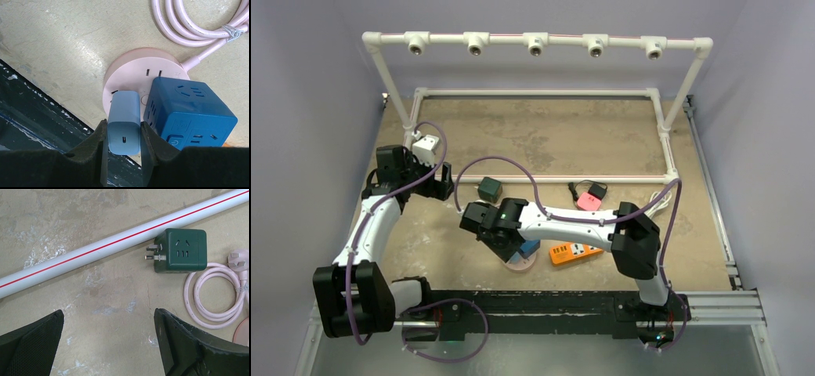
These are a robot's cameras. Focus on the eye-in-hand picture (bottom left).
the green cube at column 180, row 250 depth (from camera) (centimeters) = 21.8
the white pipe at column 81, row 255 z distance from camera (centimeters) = 22.9
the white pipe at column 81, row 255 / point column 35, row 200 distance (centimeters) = 11.7
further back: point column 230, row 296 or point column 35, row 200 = point column 230, row 296
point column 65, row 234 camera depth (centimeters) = 25.4
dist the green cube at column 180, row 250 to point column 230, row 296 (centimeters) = 14.8
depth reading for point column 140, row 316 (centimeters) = 26.6
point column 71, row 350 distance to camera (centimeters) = 24.9
